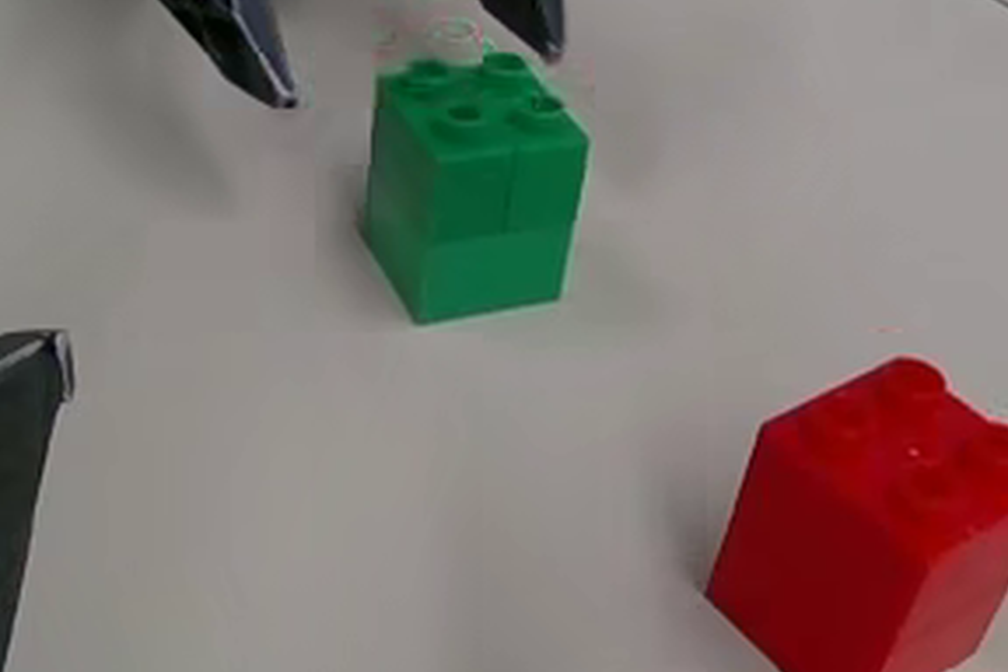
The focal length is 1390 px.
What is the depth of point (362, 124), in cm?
30.2
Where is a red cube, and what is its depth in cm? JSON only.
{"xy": [876, 533], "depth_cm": 17.9}
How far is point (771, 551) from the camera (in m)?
0.195
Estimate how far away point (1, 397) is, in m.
0.088
